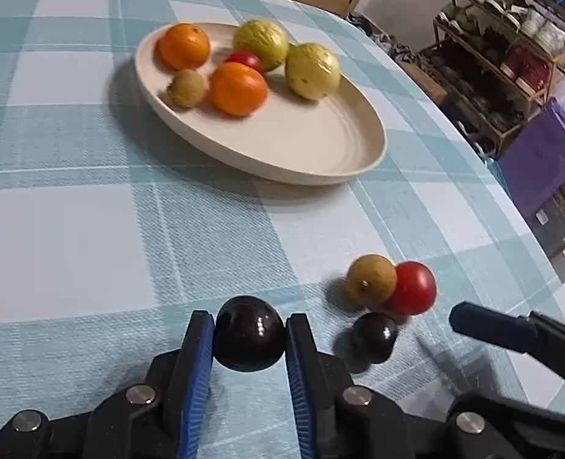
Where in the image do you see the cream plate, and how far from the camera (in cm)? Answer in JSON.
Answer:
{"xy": [309, 143], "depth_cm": 27.9}

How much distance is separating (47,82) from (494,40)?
1.907 metres

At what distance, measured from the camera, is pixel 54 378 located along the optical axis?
11.8cm

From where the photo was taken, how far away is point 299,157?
0.264 m

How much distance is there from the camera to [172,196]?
19.9cm

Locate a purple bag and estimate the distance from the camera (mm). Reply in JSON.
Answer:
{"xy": [547, 149], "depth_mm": 1240}

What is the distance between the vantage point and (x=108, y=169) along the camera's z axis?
0.629 feet

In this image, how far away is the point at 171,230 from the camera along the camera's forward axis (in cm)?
18.6

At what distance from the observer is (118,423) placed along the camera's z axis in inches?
2.51

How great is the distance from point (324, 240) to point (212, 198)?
0.234ft

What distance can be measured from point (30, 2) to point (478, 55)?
179.5 cm

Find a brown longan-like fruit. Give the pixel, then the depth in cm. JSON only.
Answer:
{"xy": [371, 280], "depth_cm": 19.3}

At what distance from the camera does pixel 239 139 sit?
9.78 inches

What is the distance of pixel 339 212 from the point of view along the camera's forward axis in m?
0.250

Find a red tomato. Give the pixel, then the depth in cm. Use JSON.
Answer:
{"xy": [411, 288], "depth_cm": 20.1}

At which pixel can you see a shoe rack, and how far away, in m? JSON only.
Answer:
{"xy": [504, 45], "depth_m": 1.416}

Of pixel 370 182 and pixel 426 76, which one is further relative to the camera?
pixel 426 76

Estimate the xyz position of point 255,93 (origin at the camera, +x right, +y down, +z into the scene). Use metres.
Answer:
(-0.018, -0.094, 0.249)

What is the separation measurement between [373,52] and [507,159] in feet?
4.069

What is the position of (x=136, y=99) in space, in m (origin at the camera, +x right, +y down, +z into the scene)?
(-0.101, -0.092, 0.239)

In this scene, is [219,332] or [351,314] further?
[351,314]

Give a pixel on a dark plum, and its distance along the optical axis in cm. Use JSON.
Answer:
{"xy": [249, 341], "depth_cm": 11.4}

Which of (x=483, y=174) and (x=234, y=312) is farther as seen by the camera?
(x=483, y=174)
